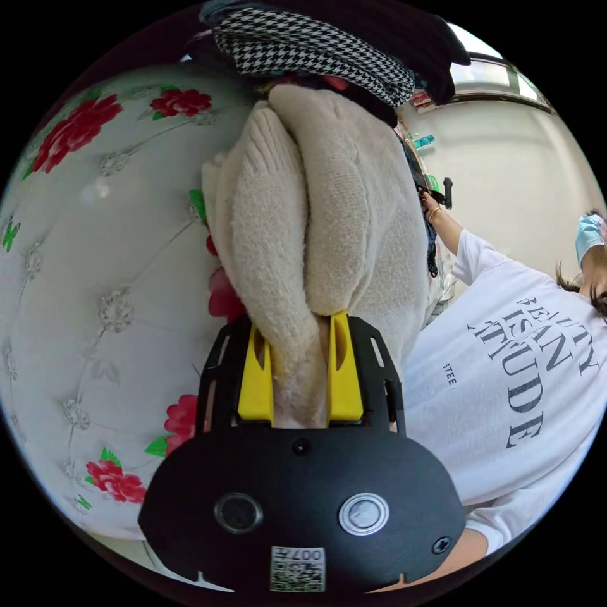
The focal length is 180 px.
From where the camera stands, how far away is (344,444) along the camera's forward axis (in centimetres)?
4.6

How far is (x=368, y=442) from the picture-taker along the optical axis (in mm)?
46

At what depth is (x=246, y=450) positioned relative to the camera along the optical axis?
4.4 cm

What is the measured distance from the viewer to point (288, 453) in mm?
44

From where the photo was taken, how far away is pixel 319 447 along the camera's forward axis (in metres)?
0.046

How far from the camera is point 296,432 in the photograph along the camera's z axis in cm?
5.0

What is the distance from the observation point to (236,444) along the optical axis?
1.78 inches

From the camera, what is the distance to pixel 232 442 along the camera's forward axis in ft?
0.149
